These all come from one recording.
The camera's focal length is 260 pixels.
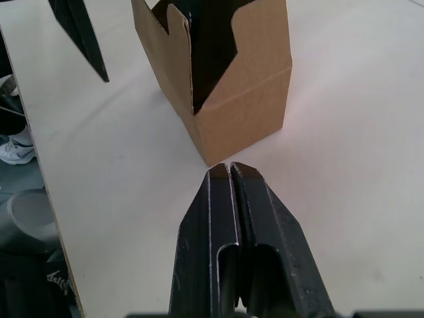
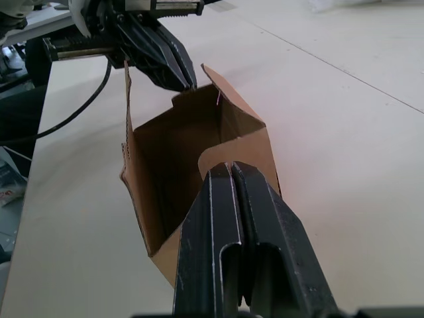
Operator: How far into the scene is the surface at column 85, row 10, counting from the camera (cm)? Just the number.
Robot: 19.2
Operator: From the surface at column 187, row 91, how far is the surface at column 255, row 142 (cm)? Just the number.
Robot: 8.3
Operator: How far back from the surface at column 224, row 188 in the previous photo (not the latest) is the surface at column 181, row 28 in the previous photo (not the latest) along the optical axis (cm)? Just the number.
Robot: 4.0
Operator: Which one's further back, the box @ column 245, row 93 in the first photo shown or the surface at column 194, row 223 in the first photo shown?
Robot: box @ column 245, row 93 in the first photo shown
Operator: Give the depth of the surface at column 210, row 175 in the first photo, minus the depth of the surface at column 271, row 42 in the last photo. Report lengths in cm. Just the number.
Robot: -34.1
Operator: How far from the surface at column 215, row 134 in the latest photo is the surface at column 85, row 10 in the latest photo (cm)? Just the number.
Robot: 13.5
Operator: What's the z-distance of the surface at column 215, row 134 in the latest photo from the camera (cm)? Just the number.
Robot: 19.9
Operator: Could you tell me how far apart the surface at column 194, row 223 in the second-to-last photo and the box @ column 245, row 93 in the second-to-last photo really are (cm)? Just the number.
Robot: 10.8
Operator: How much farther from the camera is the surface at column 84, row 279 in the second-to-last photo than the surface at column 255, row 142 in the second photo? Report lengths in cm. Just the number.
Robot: 5.5
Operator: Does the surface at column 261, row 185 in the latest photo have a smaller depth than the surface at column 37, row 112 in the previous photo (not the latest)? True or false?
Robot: True.
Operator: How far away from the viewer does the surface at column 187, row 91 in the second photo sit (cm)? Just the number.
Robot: 17.3
